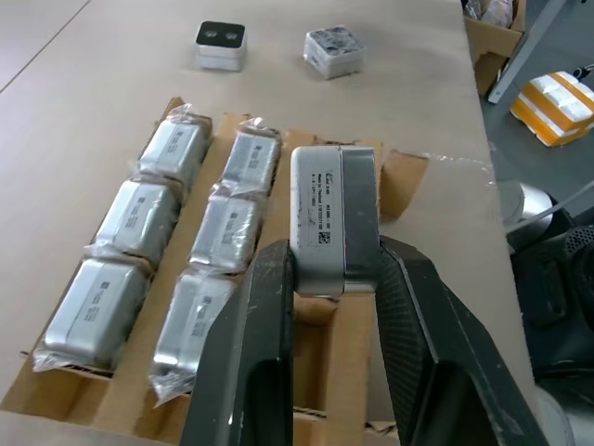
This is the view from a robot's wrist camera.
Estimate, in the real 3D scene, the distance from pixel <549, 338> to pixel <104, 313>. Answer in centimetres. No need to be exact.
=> 35 cm
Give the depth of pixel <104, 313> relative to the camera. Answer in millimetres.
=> 148 mm
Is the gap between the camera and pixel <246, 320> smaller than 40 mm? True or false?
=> false
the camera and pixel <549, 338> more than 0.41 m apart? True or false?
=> false
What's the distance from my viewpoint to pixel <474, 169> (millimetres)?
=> 276 mm
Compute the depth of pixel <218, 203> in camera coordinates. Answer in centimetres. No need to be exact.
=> 18 cm
